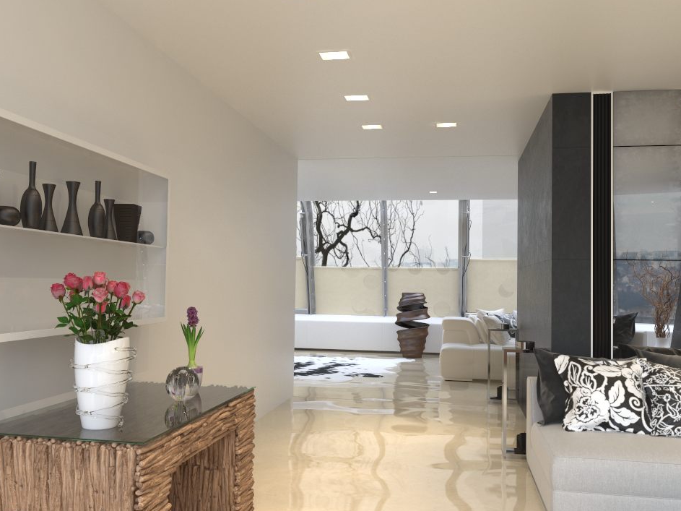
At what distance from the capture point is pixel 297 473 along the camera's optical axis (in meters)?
4.60

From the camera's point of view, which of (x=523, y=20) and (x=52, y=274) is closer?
(x=52, y=274)

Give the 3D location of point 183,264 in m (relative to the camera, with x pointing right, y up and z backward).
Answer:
(-1.14, -0.07, -4.64)

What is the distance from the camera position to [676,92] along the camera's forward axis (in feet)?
16.1

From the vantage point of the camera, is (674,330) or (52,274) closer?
(52,274)

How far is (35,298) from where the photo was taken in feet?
8.99

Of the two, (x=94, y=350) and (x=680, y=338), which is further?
(x=680, y=338)

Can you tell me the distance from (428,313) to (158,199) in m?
9.85

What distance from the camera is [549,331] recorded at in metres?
5.10

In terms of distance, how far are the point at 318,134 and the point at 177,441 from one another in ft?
14.4

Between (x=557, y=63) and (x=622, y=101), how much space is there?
90 cm

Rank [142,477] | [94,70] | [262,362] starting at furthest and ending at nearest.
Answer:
[262,362]
[94,70]
[142,477]

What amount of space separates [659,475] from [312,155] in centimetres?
521

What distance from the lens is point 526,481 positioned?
178 inches

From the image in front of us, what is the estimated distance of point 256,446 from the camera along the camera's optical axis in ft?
17.6

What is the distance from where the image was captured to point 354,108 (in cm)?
560

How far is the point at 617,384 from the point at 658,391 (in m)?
0.26

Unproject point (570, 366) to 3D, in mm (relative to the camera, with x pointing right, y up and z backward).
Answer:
(1554, -748, -4333)

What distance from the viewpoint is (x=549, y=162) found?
5.20 meters

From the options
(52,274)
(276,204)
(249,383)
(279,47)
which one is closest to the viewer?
(52,274)

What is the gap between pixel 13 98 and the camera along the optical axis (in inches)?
112

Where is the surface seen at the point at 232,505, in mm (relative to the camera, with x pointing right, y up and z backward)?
(-594, -1379, -3525)

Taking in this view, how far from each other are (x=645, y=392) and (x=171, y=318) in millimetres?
3318
